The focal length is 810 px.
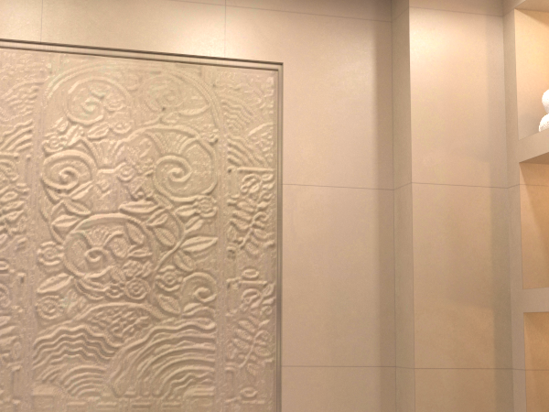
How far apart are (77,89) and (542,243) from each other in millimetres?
1699

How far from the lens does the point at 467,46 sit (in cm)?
301

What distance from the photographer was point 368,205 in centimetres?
297

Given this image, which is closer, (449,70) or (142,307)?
(142,307)

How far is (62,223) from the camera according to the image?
2.70 meters

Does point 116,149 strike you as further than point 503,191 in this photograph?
No

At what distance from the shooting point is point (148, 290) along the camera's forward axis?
274 centimetres

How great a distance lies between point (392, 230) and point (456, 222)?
0.75 ft

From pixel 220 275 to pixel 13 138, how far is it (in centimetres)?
84

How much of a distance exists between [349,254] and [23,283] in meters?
1.14

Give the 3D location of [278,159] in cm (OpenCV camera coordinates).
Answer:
(1, -17, 292)

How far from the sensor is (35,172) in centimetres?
270

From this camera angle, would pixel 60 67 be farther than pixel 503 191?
No

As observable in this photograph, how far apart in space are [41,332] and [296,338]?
2.84 feet

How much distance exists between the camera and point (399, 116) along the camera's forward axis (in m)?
3.00

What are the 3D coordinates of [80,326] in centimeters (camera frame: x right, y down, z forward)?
(-64, 40, 266)

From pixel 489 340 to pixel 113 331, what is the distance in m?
1.30

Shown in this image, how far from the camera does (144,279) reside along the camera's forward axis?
2.75m

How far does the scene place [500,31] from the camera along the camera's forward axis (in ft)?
10.0

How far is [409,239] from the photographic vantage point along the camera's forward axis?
9.38ft

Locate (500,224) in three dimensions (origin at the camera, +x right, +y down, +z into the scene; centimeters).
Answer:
(80, 7, 294)
